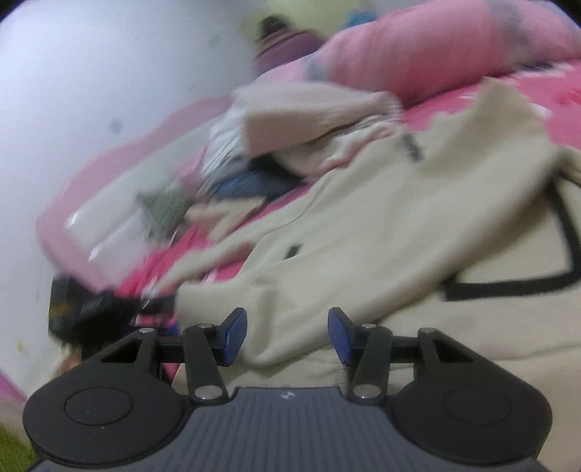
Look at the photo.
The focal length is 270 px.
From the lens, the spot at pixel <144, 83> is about 120.2 cm away.
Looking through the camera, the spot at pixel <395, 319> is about 17.1 cm away.
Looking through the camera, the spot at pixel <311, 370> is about 17.6 cm away.
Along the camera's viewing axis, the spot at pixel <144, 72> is 120.5 cm out.
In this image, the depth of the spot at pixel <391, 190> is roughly 34.9 cm.
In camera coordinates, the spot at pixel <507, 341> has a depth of 10.3 cm.
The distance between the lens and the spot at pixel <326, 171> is 56.6 cm.
